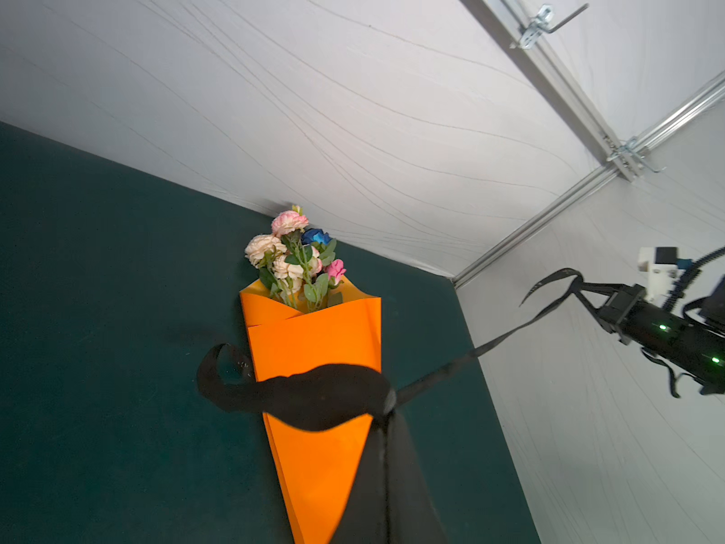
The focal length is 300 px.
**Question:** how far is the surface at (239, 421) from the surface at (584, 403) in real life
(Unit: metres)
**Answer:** Roughly 0.732 m.

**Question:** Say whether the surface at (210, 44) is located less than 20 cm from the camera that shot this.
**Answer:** no

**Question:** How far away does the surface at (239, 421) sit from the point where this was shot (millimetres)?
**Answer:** 478 mm from the camera.

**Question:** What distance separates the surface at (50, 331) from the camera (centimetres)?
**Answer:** Around 41.7 cm.

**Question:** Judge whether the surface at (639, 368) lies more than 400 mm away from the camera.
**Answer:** yes

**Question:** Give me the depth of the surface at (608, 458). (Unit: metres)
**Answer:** Around 0.623 m.

